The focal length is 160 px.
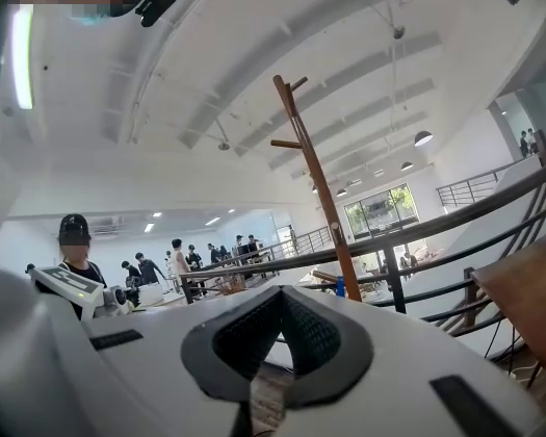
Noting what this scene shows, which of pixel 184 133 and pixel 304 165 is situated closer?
pixel 184 133

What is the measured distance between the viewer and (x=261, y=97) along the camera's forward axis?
8.543 feet

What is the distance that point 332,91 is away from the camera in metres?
2.616

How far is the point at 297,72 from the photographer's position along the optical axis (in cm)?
217.5

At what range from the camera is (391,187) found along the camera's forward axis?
540.8cm

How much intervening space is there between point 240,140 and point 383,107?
3.966m

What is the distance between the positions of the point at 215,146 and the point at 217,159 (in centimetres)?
62.3

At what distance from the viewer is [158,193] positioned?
10.199 ft

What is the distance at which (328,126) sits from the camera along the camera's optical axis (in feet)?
12.981

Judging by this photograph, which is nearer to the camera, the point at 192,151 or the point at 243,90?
the point at 243,90

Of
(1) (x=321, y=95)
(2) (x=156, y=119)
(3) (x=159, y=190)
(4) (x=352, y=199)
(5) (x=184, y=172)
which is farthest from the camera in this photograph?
(4) (x=352, y=199)

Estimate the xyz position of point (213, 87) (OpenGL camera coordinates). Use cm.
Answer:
(-101.1, 214.0, -205.4)

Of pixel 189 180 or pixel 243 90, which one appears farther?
pixel 189 180

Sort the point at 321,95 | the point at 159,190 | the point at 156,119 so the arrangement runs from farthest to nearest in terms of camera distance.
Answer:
the point at 159,190 > the point at 321,95 > the point at 156,119

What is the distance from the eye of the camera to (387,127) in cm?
388.0

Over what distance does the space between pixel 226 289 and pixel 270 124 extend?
3760mm

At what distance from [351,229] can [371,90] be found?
18.465 feet

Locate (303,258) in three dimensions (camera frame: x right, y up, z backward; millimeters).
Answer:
(210, -282, -1074)

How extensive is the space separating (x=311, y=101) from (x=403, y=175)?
4866 mm

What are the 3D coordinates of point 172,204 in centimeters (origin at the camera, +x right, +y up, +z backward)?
(-235.0, 30.7, -333.1)

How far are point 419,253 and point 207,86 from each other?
8384 millimetres

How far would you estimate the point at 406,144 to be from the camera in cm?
446.1

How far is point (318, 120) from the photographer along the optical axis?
362.1 centimetres
